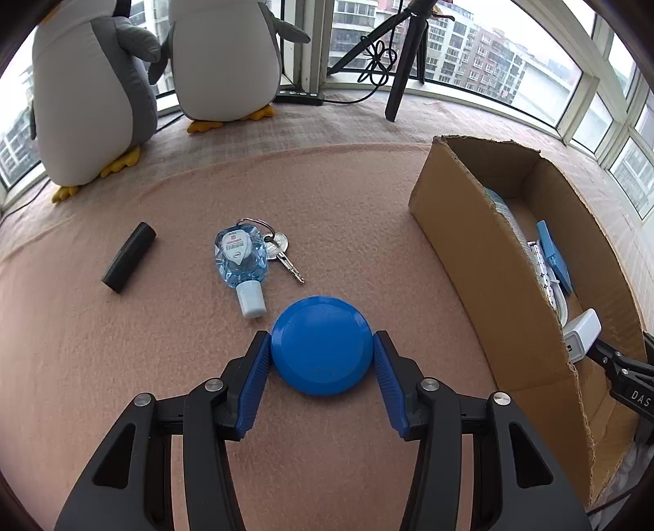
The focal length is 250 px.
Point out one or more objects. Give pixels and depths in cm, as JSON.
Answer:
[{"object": "blue disc", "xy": [322, 345], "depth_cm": 10.8}, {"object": "pink cloth", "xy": [368, 204], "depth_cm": 17.7}, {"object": "box", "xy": [482, 262], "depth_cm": 11.4}, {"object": "black cylinder", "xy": [128, 257], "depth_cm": 12.8}, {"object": "sanitizer bottle", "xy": [240, 262], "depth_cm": 12.8}]

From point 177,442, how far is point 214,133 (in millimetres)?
277

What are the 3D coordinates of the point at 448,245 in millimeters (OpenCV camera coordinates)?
(78, -16, 140)

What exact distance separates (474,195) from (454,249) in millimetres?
39

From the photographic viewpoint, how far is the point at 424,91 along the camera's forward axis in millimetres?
326

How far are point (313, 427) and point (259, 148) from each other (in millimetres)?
225

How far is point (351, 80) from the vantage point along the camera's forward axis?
0.300 metres

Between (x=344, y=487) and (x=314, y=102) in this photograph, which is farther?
(x=314, y=102)

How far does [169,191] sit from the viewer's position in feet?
0.573

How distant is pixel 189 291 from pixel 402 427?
13.0 cm

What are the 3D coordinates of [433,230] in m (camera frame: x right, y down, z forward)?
(0.073, -0.027, 0.152)

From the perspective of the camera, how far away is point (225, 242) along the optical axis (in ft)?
0.435

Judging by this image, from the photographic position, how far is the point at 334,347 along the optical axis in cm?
10.8

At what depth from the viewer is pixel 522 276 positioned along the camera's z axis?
8.7 centimetres

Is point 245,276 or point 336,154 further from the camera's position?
point 336,154

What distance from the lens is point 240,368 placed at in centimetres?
8.6

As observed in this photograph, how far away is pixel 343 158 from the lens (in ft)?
0.672

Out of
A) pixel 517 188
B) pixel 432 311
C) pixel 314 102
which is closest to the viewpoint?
pixel 432 311
